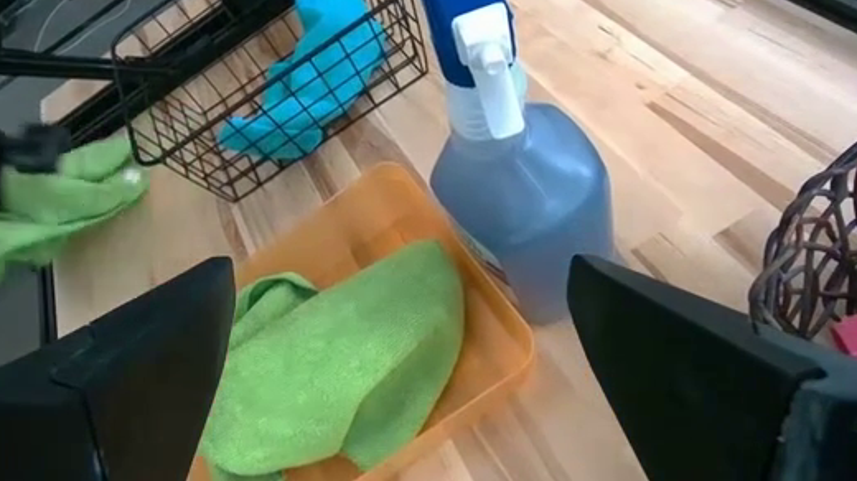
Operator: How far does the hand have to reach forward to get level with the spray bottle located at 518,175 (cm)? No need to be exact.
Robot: 17 cm.
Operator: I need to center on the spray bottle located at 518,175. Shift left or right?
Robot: Right.
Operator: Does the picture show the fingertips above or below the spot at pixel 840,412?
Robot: Above.
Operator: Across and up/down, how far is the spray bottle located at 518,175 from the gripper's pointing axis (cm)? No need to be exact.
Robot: Right by 7 cm, then down by 4 cm.
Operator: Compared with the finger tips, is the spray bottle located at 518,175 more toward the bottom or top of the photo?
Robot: Top.
